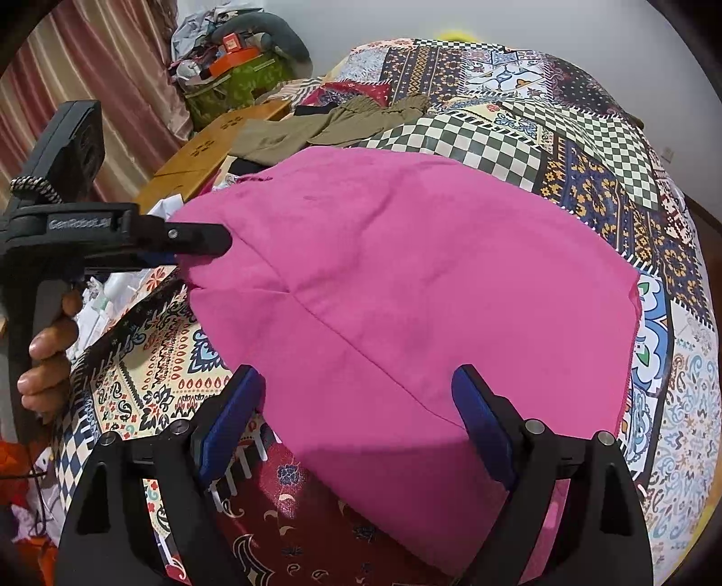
point column 153, row 160 vs the quilt @ column 149, row 391 nearer ... the quilt @ column 149, row 391
point column 514, row 108 camera range ... 23.4 cm
point column 372, row 239 distance from viewpoint ... 14.4 cm
